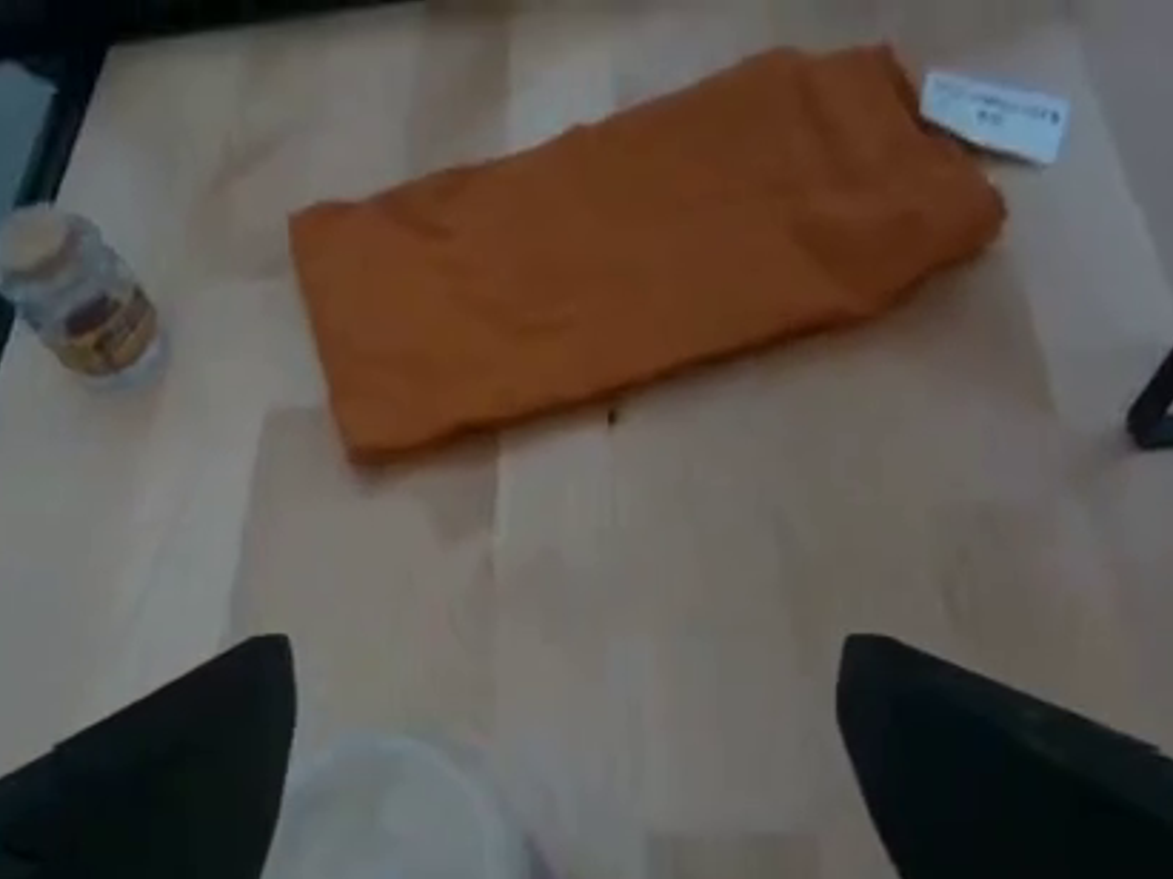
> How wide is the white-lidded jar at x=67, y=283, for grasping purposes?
Around 3.8 centimeters across.
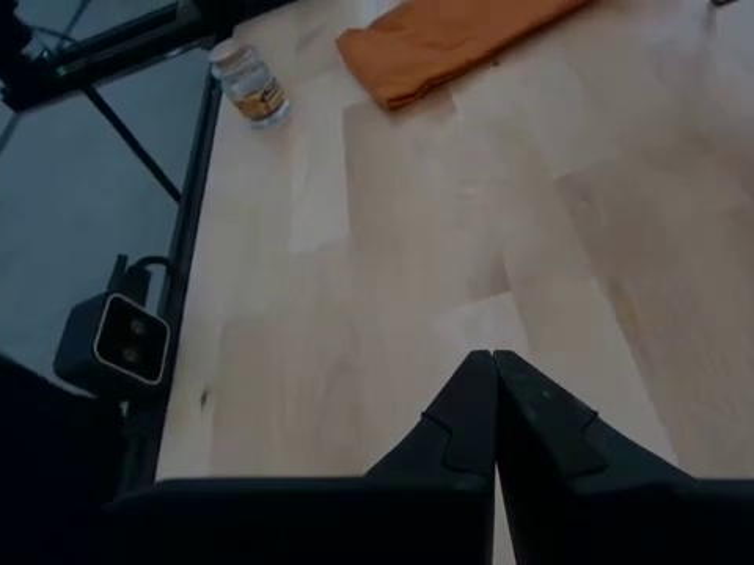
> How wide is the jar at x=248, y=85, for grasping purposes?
Around 3.9 centimeters across.
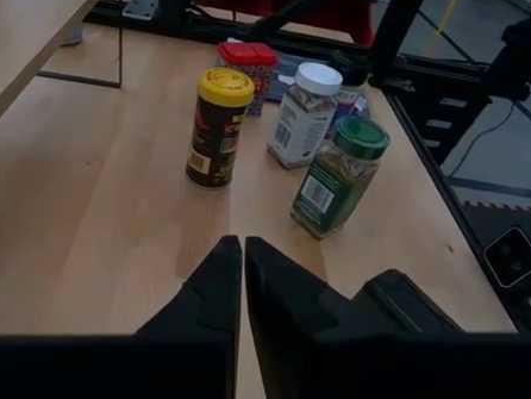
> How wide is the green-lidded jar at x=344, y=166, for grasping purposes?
Around 5.1 centimeters across.
